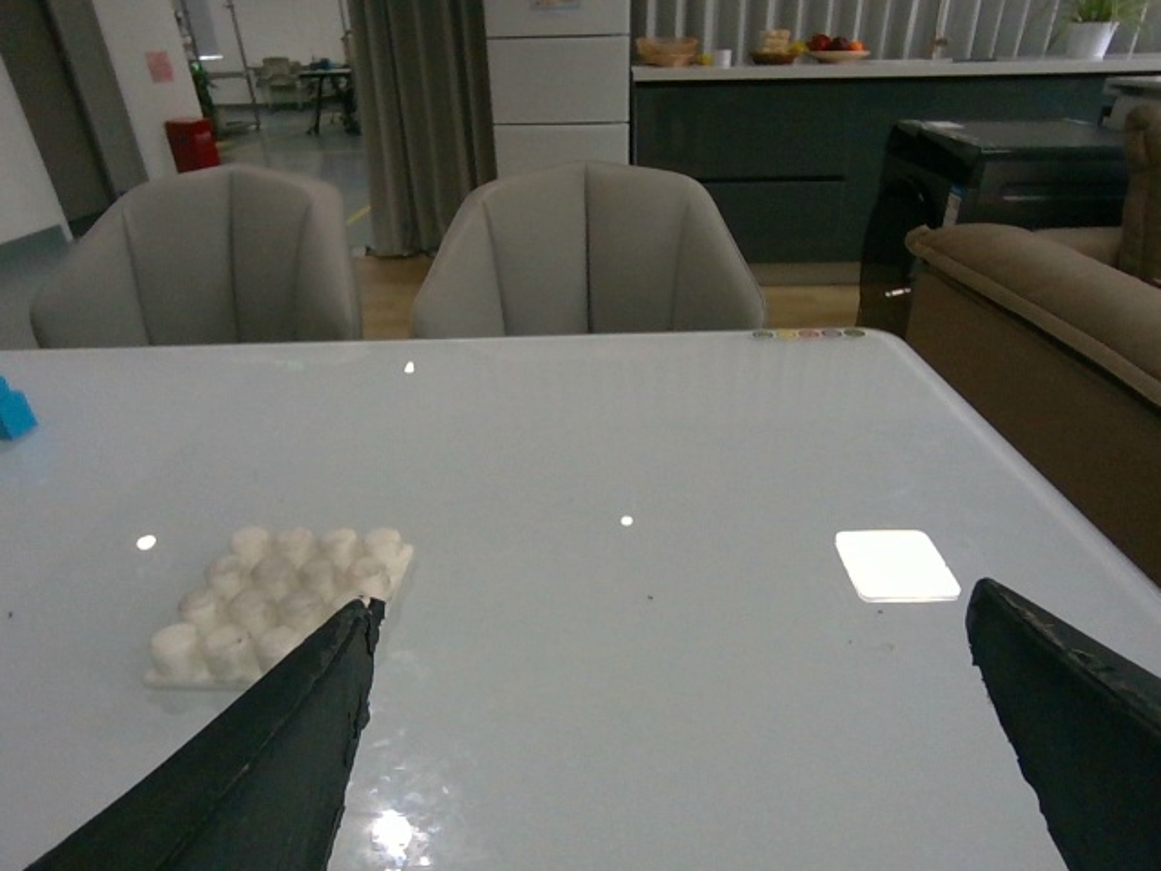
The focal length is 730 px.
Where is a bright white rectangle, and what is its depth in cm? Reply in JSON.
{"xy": [893, 563], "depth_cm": 51.5}
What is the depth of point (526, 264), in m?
0.942
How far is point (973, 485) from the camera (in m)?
0.600
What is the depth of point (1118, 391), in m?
0.980
